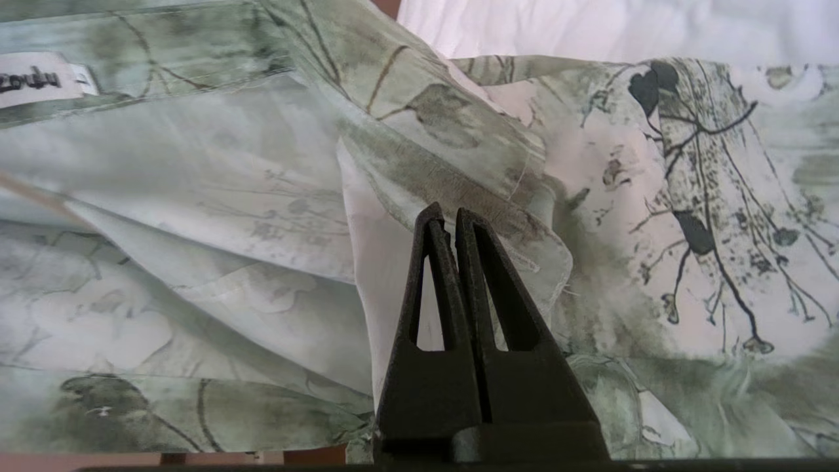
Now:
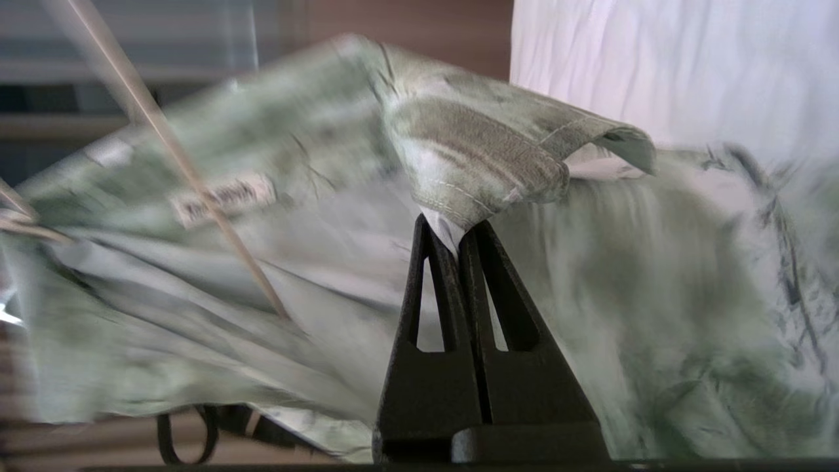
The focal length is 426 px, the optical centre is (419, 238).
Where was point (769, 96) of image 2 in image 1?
out of view
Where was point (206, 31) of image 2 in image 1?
out of view
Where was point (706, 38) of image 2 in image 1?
out of view
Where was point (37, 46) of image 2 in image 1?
out of view
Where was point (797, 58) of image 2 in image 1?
out of view
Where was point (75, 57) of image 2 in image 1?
out of view
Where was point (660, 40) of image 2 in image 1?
out of view
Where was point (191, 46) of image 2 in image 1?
out of view
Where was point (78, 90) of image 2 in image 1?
out of view
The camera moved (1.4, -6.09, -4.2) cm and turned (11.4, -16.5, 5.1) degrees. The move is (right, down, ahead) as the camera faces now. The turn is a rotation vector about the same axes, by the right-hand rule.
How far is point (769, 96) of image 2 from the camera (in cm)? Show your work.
Same point in image 1: out of view, so can't triangulate
Depth ≈ 27.4 cm
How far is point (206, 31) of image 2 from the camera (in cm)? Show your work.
Same point in image 1: out of view, so can't triangulate
Depth ≈ 135.7 cm
